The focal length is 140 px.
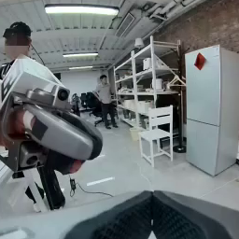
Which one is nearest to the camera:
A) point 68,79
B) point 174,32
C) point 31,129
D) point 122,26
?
point 31,129

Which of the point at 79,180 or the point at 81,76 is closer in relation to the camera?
the point at 79,180

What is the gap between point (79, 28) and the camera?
3.949 metres

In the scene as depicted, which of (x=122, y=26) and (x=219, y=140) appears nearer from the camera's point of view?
(x=219, y=140)

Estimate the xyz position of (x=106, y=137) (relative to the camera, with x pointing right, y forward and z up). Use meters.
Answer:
(-0.323, 3.599, -0.457)

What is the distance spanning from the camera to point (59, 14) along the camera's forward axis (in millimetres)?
3028

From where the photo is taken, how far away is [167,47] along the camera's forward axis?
237.4 centimetres

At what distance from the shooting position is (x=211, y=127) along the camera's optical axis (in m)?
1.360

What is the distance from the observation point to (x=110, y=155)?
2605 mm

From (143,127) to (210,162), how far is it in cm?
221.3

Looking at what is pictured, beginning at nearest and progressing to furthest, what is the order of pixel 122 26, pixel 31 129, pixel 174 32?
pixel 31 129 < pixel 174 32 < pixel 122 26

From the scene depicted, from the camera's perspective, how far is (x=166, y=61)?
302.5 centimetres

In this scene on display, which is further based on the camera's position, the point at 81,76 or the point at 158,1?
the point at 81,76

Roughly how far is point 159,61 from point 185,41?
0.707 m

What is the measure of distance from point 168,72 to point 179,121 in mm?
1073

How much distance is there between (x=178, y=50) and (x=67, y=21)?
120.83 inches

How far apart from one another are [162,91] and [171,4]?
1.591 metres

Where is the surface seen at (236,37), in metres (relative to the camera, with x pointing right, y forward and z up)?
(1.487, 1.309, 1.125)

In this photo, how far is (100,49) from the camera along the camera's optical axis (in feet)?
19.180

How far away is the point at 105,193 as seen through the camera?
1603 millimetres

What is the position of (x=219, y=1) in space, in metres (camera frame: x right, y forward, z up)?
(1.378, 1.392, 1.809)

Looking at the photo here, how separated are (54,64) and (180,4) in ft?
17.450

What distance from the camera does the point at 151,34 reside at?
3378mm
